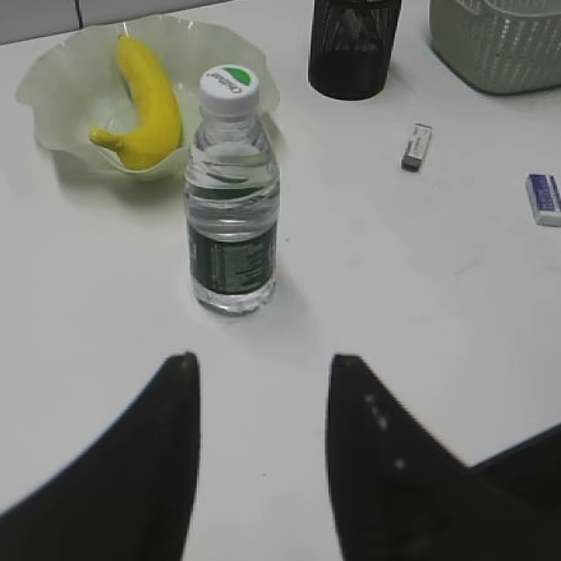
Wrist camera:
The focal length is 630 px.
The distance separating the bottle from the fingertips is 23.5 cm.
